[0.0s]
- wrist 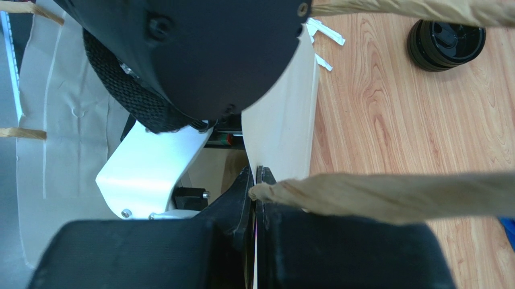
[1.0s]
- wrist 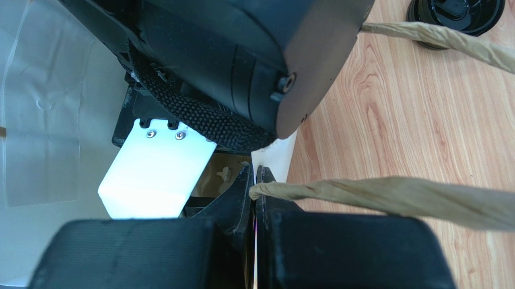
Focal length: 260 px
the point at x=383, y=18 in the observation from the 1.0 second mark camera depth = 35.9 cm
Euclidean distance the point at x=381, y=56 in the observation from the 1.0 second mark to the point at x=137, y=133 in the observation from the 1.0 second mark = 34.0 cm
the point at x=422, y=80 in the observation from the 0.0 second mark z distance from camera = 41.3 cm
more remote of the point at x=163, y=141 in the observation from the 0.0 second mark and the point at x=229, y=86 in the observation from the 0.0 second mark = The point at x=163, y=141 in the observation from the 0.0 second mark
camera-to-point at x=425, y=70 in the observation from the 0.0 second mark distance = 40.2 cm
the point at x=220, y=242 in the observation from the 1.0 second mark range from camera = 4.2 cm
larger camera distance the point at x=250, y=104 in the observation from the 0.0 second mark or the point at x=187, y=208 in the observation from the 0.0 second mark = The point at x=187, y=208 in the observation from the 0.0 second mark
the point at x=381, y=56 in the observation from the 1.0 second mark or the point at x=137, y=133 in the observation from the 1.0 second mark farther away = The point at x=381, y=56 in the observation from the 1.0 second mark
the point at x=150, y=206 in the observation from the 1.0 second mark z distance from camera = 13.9 cm
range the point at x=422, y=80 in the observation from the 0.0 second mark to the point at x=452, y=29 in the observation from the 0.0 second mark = 7.8 cm
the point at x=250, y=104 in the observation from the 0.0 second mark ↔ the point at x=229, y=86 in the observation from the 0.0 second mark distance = 1.5 cm
